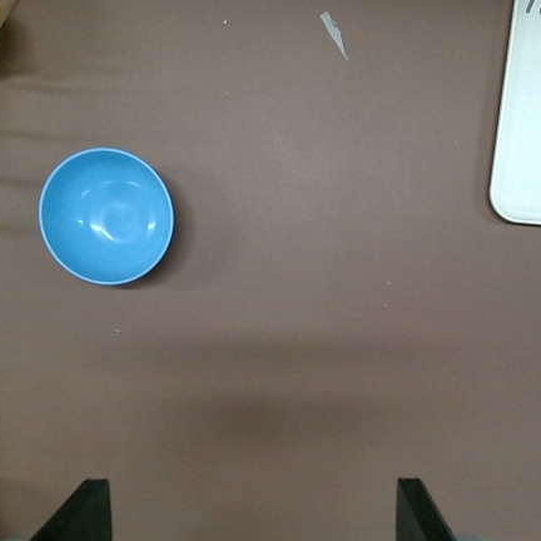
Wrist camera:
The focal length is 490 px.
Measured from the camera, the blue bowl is 20.7 in away.
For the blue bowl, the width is 5.4 in.
